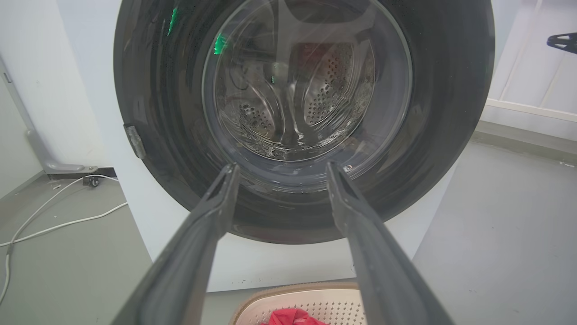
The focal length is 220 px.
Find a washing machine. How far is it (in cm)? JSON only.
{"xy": [187, 79], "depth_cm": 28.8}
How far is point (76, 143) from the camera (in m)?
0.907
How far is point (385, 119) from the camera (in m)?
0.372
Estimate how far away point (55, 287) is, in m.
0.557
